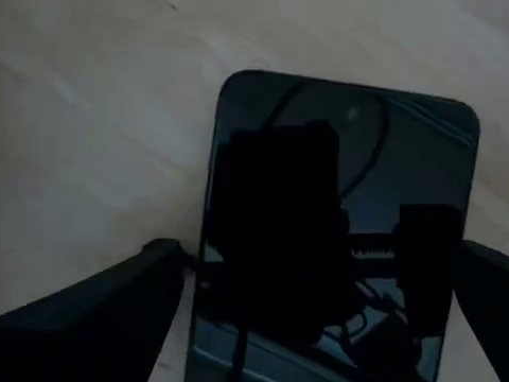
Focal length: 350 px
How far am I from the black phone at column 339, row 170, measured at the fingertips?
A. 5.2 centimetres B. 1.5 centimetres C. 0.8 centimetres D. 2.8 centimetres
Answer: D
